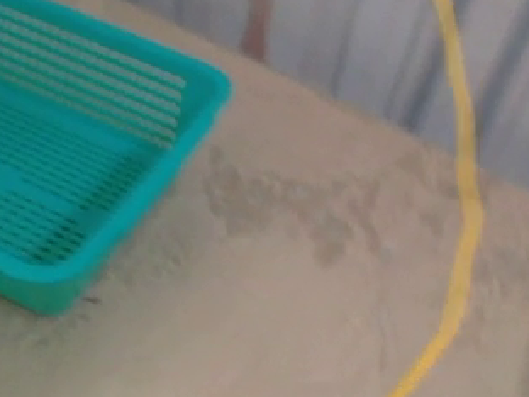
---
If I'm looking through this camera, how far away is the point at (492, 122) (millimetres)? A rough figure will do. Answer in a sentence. It's roughly 747 millimetres from the lens.
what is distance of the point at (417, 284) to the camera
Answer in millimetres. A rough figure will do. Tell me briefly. Close to 587 millimetres.
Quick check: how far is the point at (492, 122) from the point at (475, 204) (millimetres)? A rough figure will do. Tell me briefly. ~128 millimetres
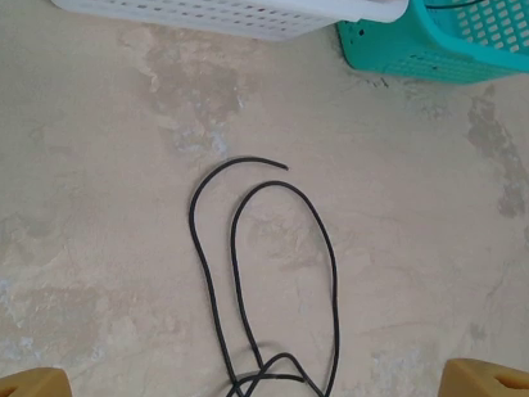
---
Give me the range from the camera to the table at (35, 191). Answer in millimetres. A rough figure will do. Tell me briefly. 277 millimetres or so.
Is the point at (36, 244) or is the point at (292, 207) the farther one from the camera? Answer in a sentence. My answer is the point at (292, 207).
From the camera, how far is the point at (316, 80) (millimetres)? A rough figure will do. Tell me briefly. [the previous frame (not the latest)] Around 836 millimetres.
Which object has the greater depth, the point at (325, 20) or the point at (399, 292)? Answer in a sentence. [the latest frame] The point at (399, 292) is farther.
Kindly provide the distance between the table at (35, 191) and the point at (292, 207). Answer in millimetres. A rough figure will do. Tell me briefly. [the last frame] Roughly 185 millimetres in a straight line.
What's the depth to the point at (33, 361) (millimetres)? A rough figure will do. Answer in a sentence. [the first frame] It's roughly 483 millimetres from the lens.
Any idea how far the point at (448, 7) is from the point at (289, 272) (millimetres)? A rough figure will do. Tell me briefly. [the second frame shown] Around 360 millimetres.
